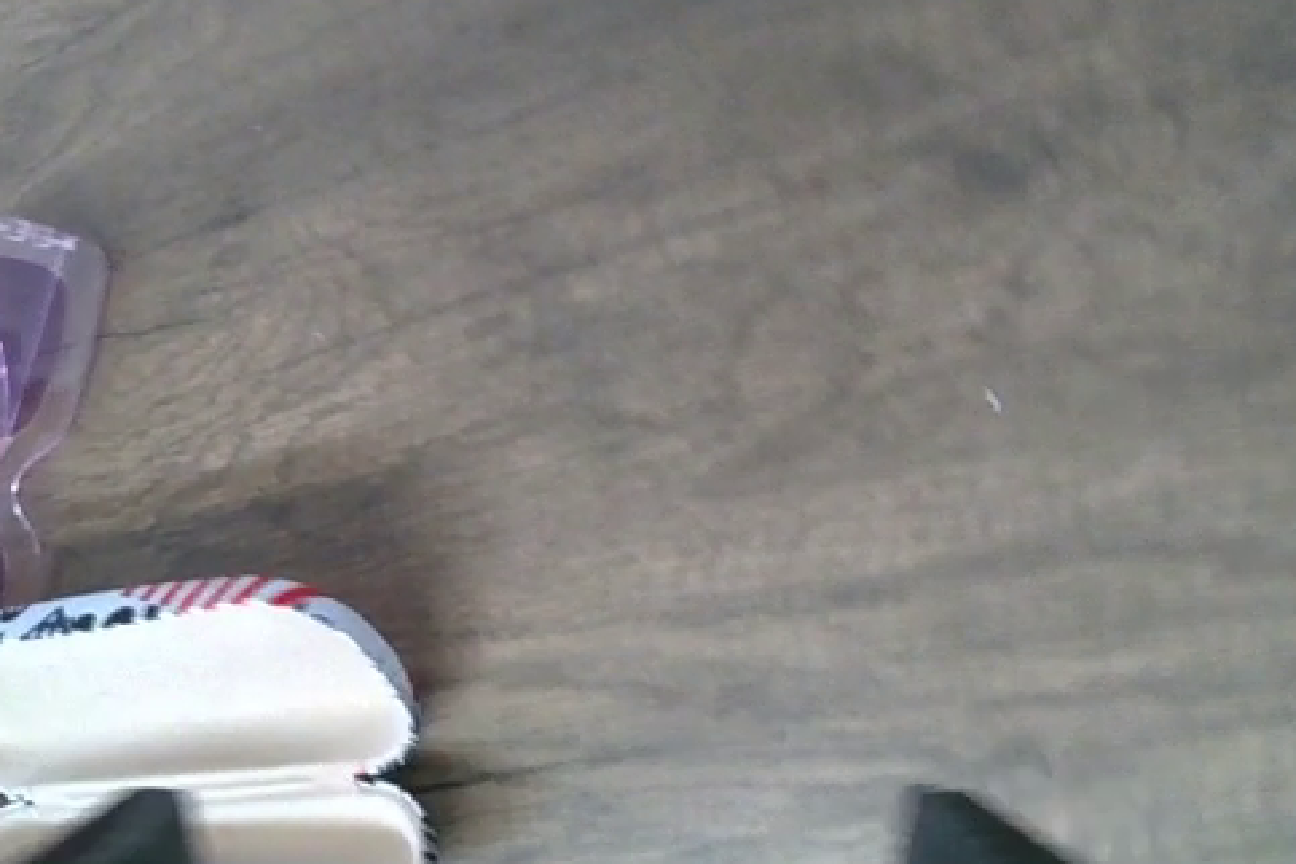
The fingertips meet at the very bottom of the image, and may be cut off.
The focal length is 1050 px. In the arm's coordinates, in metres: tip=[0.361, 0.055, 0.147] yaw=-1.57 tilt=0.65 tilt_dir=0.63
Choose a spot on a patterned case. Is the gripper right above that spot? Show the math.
Patterned case: at (301, 803)
Spot straight below the gripper: (810, 684)
Error right in the image: about -0.122 m
Error up in the image: about -0.035 m
Image right, in the arm's axes = (cos(yaw), sin(yaw)) = (cos(-1.57), sin(-1.57)) = (0.001, -1.000)
Image up, in the arm's axes = (-sin(yaw), cos(yaw)) = (1.000, 0.001)
Move = error right * image right + error up * image up = -0.122 * (0.001, -1.000) + (-0.035) * (1.000, 0.001) = (-0.035, 0.122) m
Target = tip + move = (0.361, 0.055) + (-0.035, 0.122) = (0.326, 0.177) m
Length of the move = sqrt((-0.035)^2 + 0.122^2) = 0.127 m
Lined up (within 0.02 m)? 0.127 >= 0.02, so no
